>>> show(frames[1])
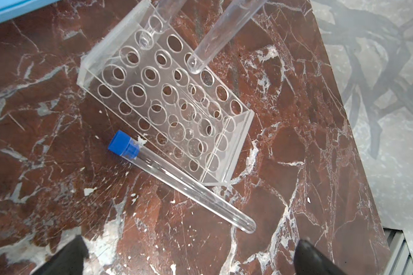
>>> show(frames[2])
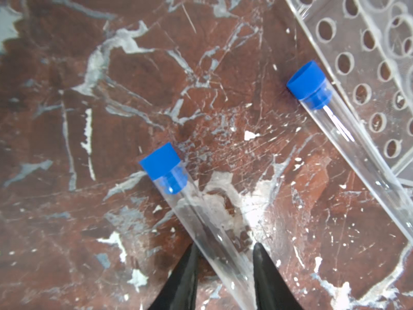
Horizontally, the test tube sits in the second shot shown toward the right.
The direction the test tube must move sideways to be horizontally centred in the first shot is right.
